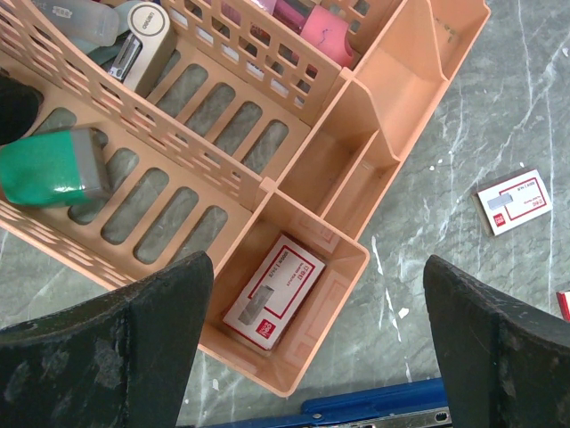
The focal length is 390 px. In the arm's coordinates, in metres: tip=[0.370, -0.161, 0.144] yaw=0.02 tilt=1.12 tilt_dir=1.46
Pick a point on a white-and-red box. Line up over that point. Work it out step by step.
White-and-red box: at (261, 312)
Spot straight below the gripper: (277, 277)
Offset right in the picture ≈ -0.010 m
Offset up in the picture ≈ -0.023 m
Picture right, in the arm's axes = (cos(yaw), sin(yaw)) = (cos(0.02), sin(0.02)) = (1.000, 0.020)
Picture up, in the arm's axes = (-sin(yaw), cos(yaw)) = (-0.020, 1.000)
Move = offset right · picture right + offset up · picture up = -0.010 · (1.000, 0.020) + (-0.023) · (-0.020, 1.000) = (-0.010, -0.023) m
Goal = tip + move = (0.370, -0.161) + (-0.010, -0.023) = (0.360, -0.184) m
Distance to move = √((-0.010)² + (-0.023)²) = 0.025 m
Lined up to begin with (within 0.02 m)? 0.025 ≥ 0.02, so no
